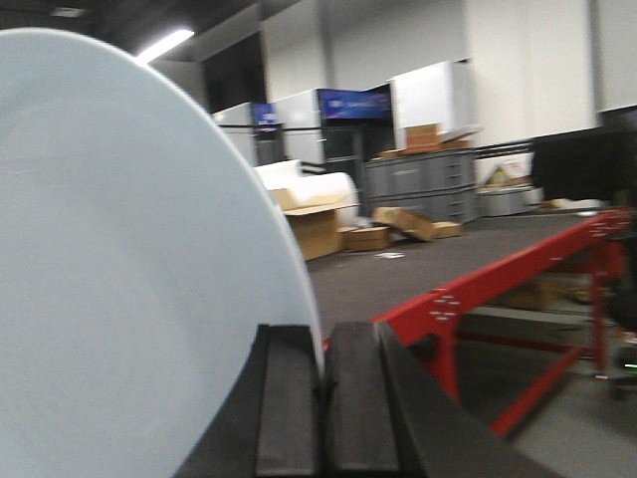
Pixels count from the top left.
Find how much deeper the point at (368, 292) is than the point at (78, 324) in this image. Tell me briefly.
It's 91.0 cm farther away.
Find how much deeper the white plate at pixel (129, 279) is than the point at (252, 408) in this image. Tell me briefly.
It's 7.4 cm farther away.
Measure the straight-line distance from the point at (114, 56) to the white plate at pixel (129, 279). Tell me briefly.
Looks like 7.0 cm.
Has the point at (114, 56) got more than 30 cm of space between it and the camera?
No
